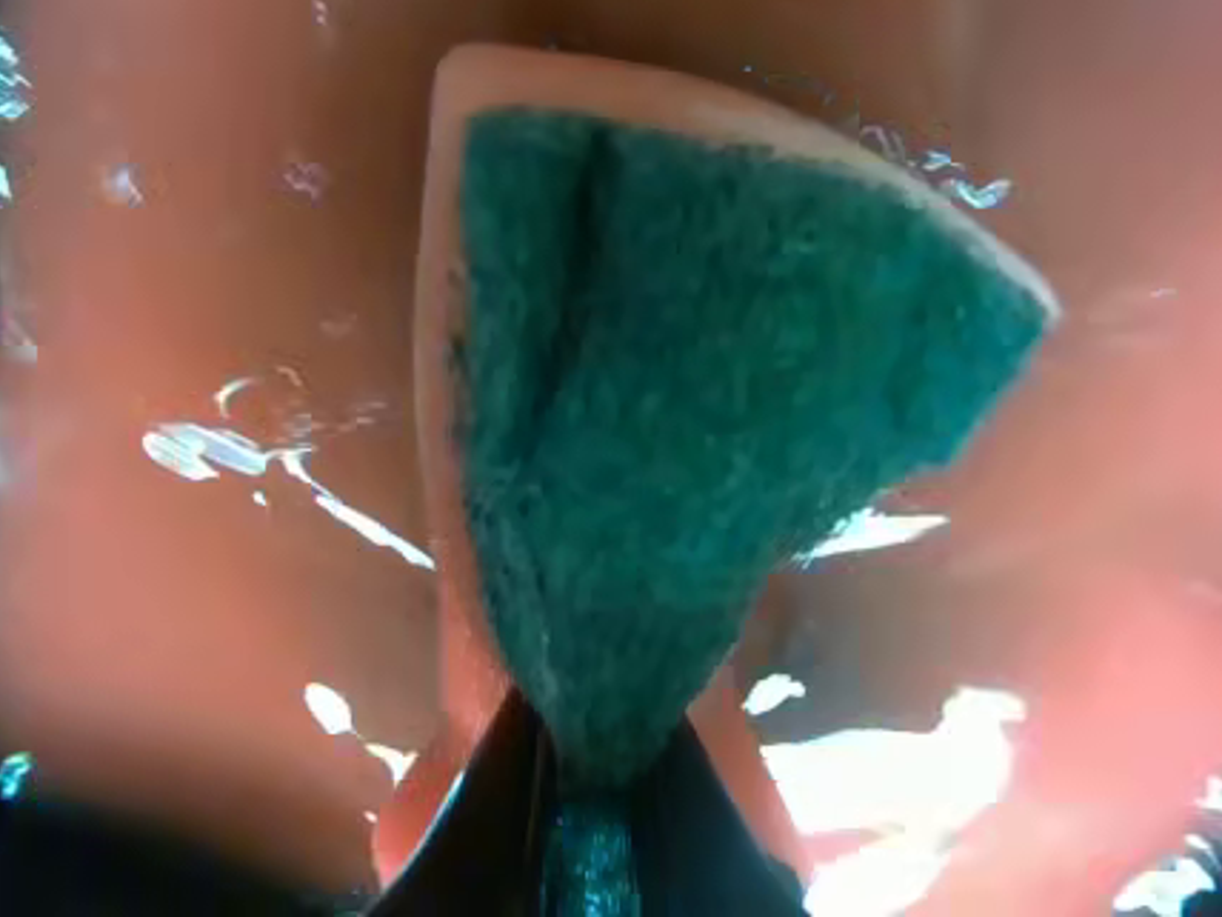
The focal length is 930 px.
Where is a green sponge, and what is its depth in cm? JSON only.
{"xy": [746, 344], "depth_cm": 8.0}
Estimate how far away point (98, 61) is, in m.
0.094
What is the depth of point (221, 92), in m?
0.095
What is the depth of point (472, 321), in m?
0.082
